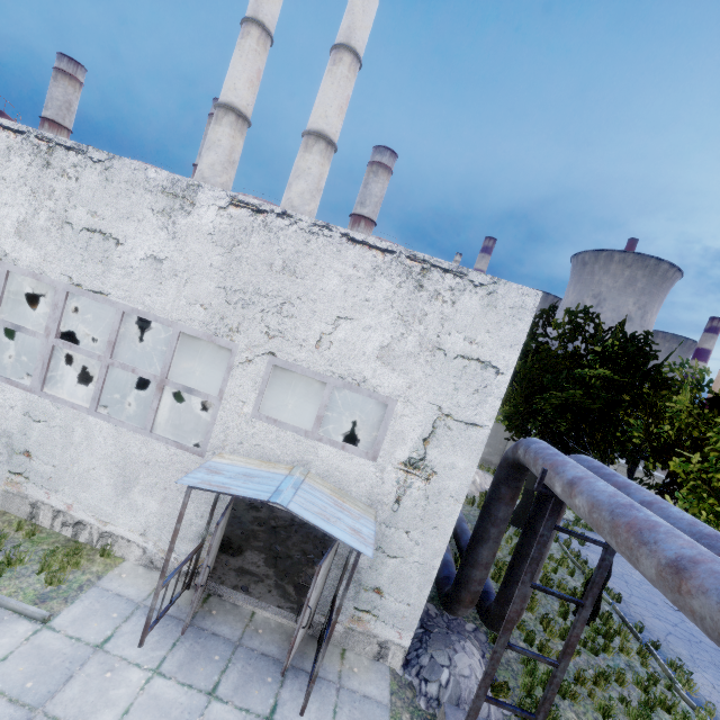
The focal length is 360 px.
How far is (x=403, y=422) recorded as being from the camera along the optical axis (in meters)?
7.03

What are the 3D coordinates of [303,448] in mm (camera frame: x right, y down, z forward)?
(-1142, 1775, 7234)

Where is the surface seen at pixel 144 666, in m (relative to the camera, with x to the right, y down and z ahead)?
(-3.49, 4.96, 5.82)

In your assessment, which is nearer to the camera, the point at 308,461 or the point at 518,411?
the point at 308,461

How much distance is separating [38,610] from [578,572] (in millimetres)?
16783

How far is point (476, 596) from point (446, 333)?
18.3 ft

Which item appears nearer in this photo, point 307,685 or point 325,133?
point 307,685

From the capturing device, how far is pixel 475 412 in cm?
689

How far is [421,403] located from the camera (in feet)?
22.9

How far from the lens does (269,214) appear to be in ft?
23.1

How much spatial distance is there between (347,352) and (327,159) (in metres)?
24.1

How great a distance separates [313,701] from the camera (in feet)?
20.2

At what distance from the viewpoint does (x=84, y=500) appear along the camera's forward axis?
25.3 ft

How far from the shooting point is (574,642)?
573 cm

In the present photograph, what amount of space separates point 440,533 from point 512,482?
180 cm

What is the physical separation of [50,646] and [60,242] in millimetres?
7289

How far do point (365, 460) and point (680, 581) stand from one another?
4.84 m

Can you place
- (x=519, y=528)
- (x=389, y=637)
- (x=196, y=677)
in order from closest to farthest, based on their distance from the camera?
(x=196, y=677), (x=389, y=637), (x=519, y=528)

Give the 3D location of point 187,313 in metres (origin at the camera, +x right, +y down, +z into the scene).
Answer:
(-3.50, -0.95, 7.30)

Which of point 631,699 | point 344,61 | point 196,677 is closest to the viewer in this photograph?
point 196,677

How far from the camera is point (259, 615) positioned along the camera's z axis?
7.46m

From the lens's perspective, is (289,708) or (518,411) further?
(518,411)

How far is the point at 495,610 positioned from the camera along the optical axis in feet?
25.3
